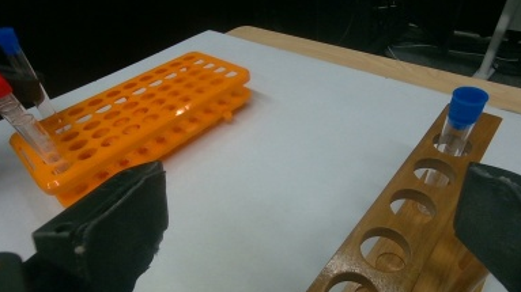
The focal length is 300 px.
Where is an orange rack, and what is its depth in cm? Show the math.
Position in the image: (123, 128)
Edge pixels: (31, 174), (242, 69)
Span in the image = sqrt((242 - 31)^2 + (174 - 69)^2) = 236 px
Physical span ≈ 23.8 cm
Distance from the camera = focal length * physical span / span in the image = 300 * 23.8 / 236 = 30.3 cm
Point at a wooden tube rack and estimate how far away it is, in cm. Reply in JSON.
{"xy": [399, 275], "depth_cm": 12.7}
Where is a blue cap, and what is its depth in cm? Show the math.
Position in the image: (469, 98)
Edge pixels: (454, 127), (474, 87)
Span in the image = sqrt((474 - 454)^2 + (127 - 87)^2) = 45 px
Physical span ≈ 2.3 cm
Distance from the camera = focal length * physical span / span in the image = 300 * 2.3 / 45 = 15.3 cm
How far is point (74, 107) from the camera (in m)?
0.34
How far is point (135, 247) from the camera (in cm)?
7.0
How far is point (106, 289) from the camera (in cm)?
6.1
